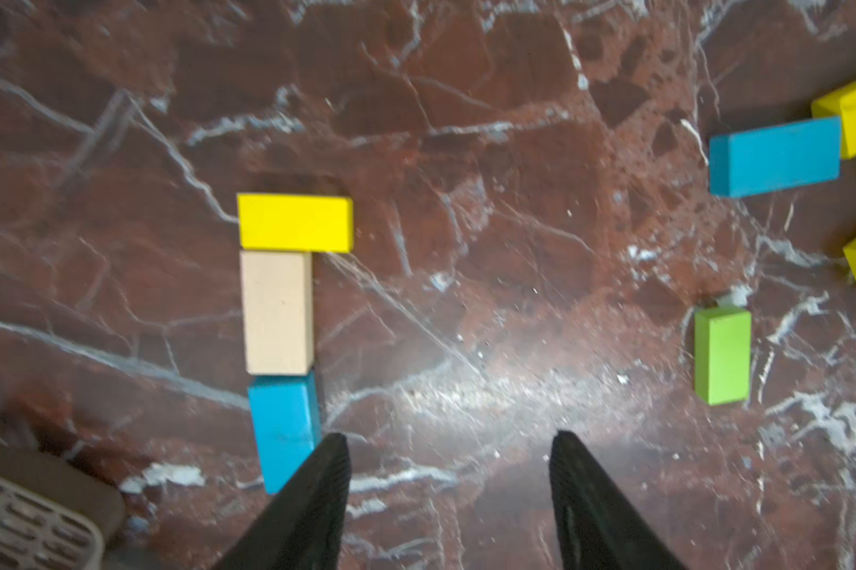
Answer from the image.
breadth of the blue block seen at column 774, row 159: 31 mm
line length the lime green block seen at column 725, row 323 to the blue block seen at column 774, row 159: 84 mm
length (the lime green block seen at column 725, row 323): 54 mm
